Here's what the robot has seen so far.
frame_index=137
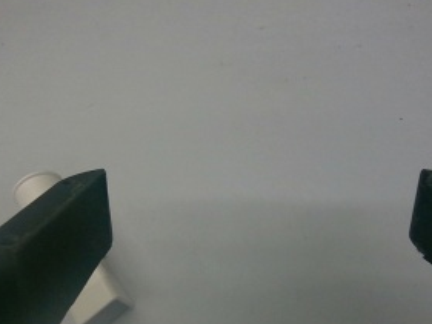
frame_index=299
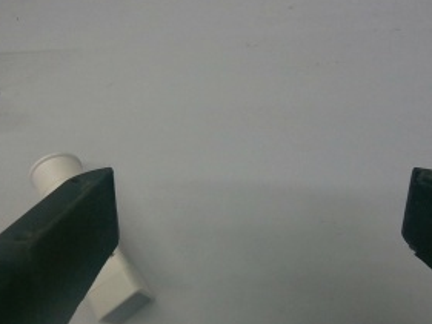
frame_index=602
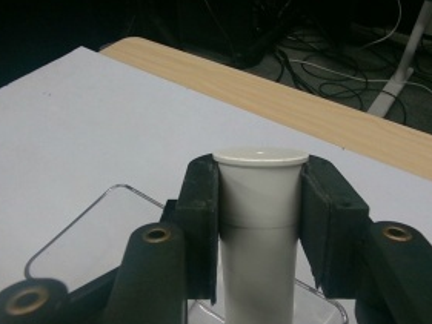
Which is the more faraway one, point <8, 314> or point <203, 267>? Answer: point <203, 267>
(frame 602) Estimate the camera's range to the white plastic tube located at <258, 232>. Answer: 9.1 centimetres
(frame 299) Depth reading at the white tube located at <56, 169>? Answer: 16.9 centimetres
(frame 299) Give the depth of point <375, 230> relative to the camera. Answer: 14.8 centimetres
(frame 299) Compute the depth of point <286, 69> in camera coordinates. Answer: 21.6 centimetres
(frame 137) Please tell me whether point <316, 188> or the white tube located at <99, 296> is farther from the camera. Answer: point <316, 188>
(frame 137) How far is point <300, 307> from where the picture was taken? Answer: 14.3 centimetres
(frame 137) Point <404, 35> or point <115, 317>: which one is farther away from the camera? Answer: point <404, 35>
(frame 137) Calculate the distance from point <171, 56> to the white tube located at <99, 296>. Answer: 19.0 centimetres
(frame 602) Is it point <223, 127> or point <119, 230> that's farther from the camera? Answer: point <223, 127>
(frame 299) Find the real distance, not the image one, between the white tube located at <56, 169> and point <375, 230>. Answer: 15.5 centimetres
